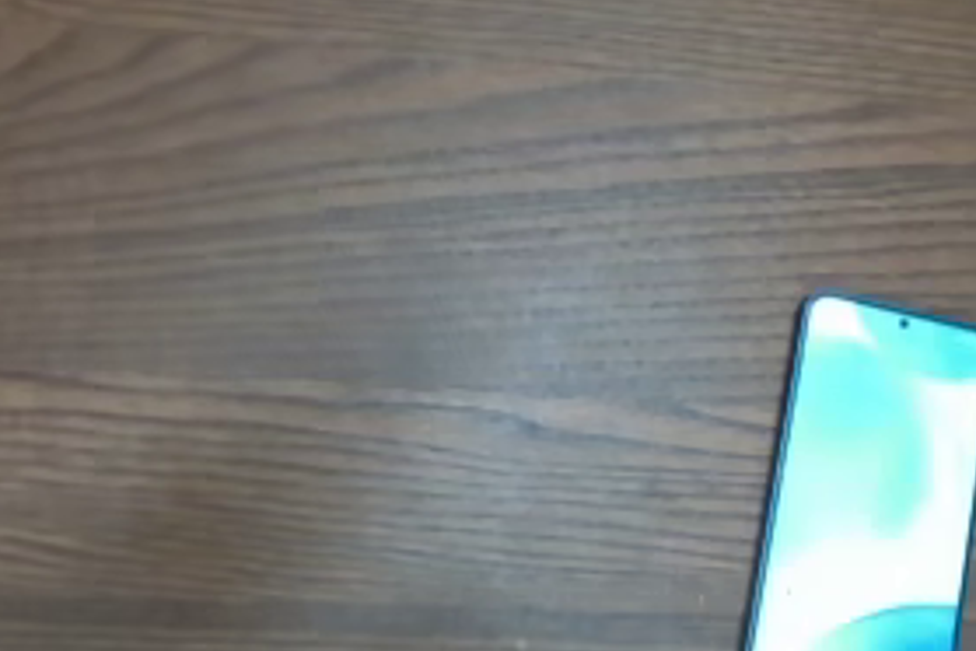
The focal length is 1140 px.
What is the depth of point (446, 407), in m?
0.39
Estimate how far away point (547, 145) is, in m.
0.41
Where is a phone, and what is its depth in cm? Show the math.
Position in the image: (886, 397)
Edges: (767, 514), (971, 544)
Size in pixels = sqrt((971 - 767)^2 + (544 - 514)^2) = 206 px
Actual size ≈ 7.6 cm
Distance = focal length * actual size / size in pixels = 1140 * 7.6 / 206 = 42.1 cm
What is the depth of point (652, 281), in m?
0.41
